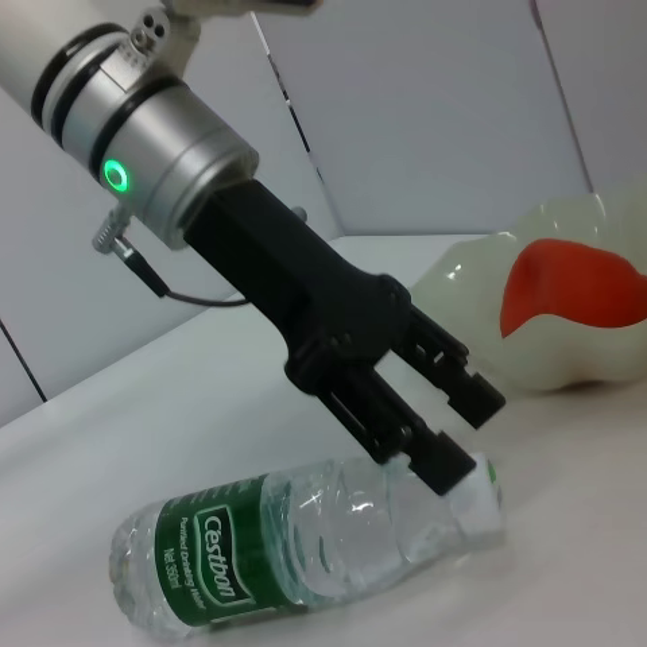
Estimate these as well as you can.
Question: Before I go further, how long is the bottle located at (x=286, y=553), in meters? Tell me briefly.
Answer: I'd put the bottle located at (x=286, y=553) at 0.17 m.

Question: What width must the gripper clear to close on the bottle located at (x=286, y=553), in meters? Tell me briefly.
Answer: Probably around 0.06 m.

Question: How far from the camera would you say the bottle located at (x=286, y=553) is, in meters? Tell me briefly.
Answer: 0.34 m or so.

